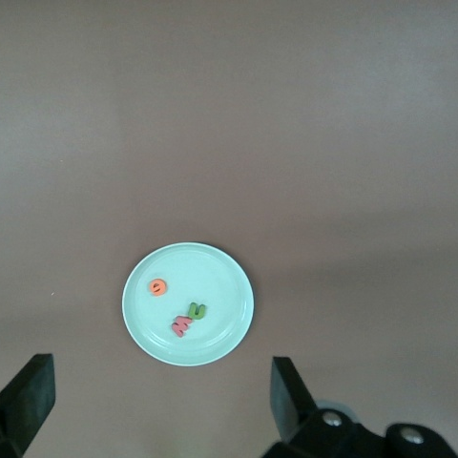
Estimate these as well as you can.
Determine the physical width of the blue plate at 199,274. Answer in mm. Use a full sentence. The width of the blue plate at 199,274 is 198 mm.
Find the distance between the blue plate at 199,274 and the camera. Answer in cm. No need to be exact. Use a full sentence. The estimated depth of the blue plate at 199,274 from the camera is 57 cm.
